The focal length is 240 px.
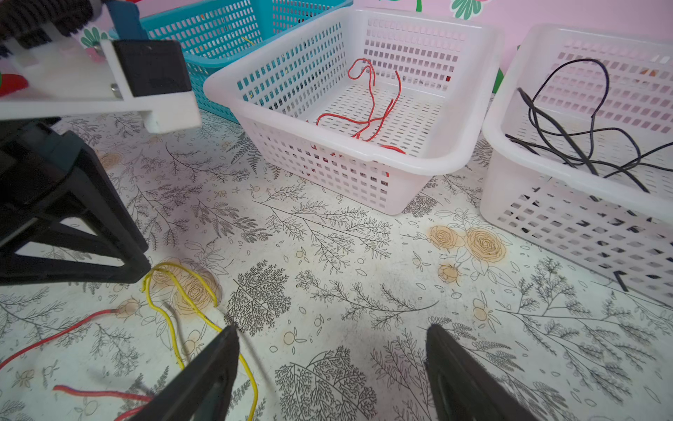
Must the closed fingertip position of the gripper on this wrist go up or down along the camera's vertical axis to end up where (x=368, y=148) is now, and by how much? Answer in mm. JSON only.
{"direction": "up", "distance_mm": 89}

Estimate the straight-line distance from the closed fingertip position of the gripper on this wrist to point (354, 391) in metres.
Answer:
0.110

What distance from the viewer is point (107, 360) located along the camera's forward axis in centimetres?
18.6

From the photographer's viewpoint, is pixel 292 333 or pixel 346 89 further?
pixel 346 89

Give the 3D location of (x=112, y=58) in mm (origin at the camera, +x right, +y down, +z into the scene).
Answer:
(-108, -67, 116)

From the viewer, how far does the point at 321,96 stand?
404 mm

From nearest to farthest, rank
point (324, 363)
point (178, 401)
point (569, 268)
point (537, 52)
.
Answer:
1. point (178, 401)
2. point (324, 363)
3. point (569, 268)
4. point (537, 52)

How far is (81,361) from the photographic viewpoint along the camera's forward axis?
186mm

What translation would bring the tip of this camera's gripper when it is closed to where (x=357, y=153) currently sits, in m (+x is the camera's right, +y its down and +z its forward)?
(0.020, -0.086, 0.081)

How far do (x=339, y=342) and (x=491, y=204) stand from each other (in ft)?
0.620

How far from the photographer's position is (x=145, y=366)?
18.3 cm

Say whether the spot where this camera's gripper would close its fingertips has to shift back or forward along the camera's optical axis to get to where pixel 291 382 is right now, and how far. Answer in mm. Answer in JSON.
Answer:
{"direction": "forward", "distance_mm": 81}

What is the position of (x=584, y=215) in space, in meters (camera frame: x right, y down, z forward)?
(0.189, 0.008, 0.176)

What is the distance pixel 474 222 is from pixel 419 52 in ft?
0.995

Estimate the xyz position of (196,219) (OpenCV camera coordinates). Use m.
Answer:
(-0.155, 0.016, 0.269)

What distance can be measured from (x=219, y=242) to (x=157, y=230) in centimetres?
7.5

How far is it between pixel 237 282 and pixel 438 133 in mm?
319

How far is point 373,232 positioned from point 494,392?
19.6cm

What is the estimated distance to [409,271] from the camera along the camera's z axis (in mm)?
227

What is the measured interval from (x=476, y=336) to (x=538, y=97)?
393mm

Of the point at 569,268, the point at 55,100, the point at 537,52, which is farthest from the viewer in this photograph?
the point at 537,52

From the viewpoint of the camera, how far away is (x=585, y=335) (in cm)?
19.2

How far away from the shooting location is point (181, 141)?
1.186ft

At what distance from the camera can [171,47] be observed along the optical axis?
129 millimetres

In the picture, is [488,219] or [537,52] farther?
[537,52]

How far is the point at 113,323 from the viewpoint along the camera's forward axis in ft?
0.664

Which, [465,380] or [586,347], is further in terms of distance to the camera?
[586,347]
